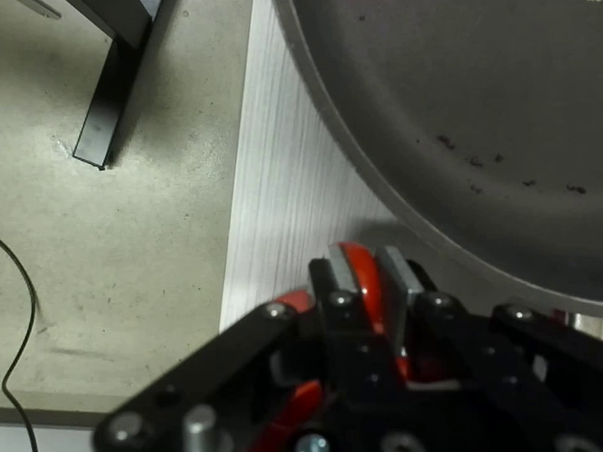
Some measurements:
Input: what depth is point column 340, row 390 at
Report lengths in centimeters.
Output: 9.0
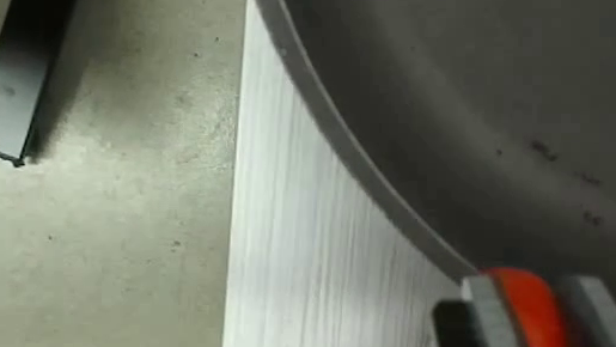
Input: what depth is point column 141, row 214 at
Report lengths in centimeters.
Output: 115.0
